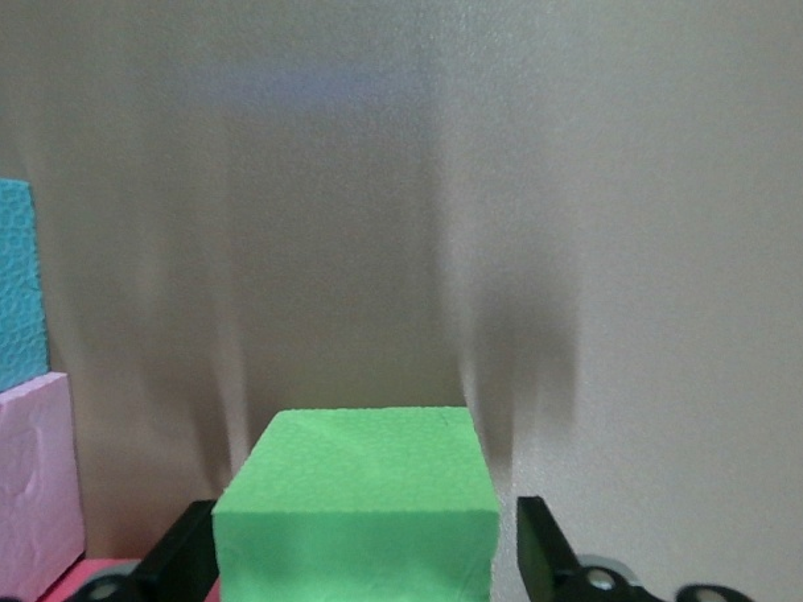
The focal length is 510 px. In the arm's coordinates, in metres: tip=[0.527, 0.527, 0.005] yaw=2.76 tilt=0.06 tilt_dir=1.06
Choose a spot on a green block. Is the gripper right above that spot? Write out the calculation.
Green block: pixel (355, 527)
Spot straight below the gripper: (369, 504)
Error right in the image ≈ 0.002 m
Error up in the image ≈ 0.025 m (measured in the arm's xy plane; from this camera angle, the point appears below the landing spot)
Image right, in the arm's axes = (cos(yaw), sin(yaw)) = (cos(2.76), sin(2.76)) = (-0.928, 0.372)
Image up, in the arm's axes = (-sin(yaw), cos(yaw)) = (-0.372, -0.928)
Move = error right × image right + error up × image up = 0.002 × (-0.928, 0.372) + 0.025 × (-0.372, -0.928) = (-0.011, -0.022) m
Goal = tip + move = (0.527, 0.527) + (-0.011, -0.022) = (0.516, 0.505) m
Distance to move = √((-0.011)² + (-0.022)²) = 0.025 m
Lined up (within 0.02 m)? 0.025 ≥ 0.02, so no
